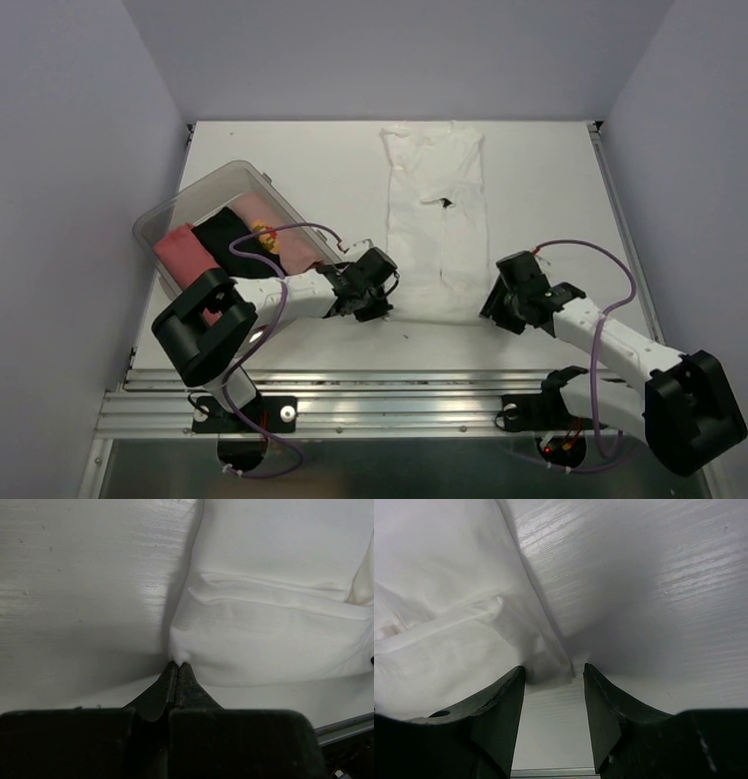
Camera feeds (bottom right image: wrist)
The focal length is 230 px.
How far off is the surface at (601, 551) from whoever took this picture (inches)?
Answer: 4.6
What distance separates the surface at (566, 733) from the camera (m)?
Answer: 0.188
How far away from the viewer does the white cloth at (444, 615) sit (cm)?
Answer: 15.4
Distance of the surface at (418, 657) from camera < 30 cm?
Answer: Yes.
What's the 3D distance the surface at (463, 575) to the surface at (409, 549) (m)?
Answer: 0.037
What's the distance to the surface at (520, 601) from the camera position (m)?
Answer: 0.139
